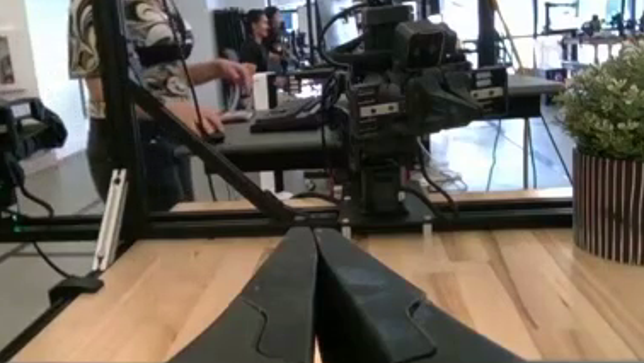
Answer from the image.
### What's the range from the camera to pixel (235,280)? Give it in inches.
25.5 inches.

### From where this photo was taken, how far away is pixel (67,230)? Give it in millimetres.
813 millimetres.

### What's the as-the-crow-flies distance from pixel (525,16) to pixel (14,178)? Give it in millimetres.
4913 millimetres.

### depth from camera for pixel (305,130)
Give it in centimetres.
124.3 centimetres.

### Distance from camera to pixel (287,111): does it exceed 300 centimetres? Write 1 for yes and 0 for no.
0

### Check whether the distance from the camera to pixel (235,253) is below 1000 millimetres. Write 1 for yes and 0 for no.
1

